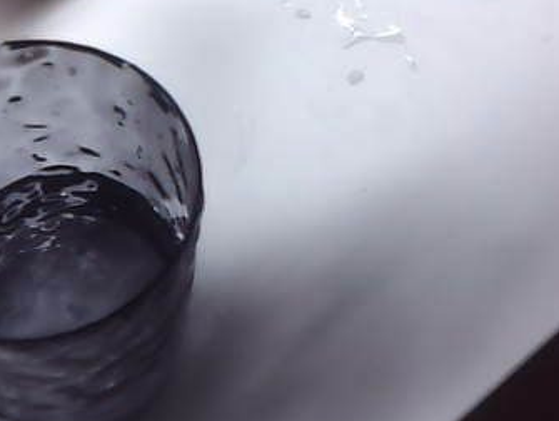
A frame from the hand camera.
How far is the cup @ [24, 236] from me, looking through this camera in centimetres? No need to be exact. Return JSON.
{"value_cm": 23}

What's the depth to point [309, 30] in centimetres? No need to be exact. Return JSON.
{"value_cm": 31}

Does point [321, 119] or point [137, 234] sit farther from the camera? Return JSON.
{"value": "point [321, 119]"}

